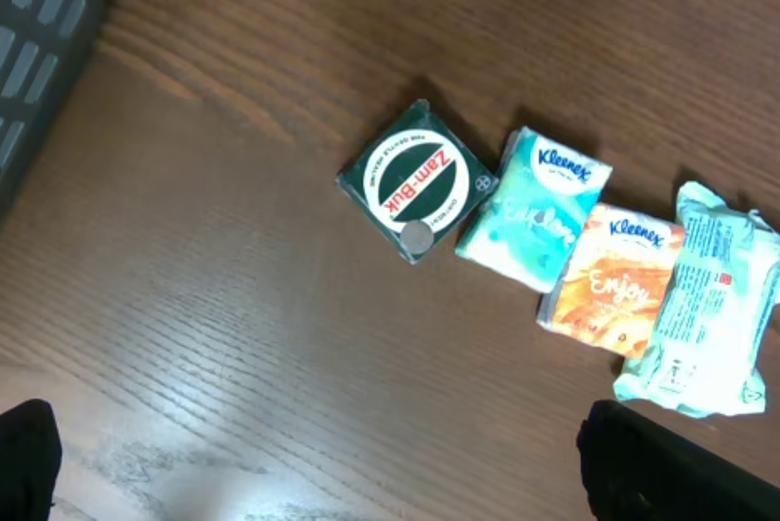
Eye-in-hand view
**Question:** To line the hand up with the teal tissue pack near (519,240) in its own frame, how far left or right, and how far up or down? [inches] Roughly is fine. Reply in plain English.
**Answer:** The sideways and vertical offset from the gripper's axis to the teal tissue pack near (519,240) is 4 in right and 2 in down.

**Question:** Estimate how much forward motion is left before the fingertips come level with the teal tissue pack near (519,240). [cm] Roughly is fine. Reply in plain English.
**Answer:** In the gripper's forward direction, the gap from the tips to the teal tissue pack near (519,240) measures 18 cm.

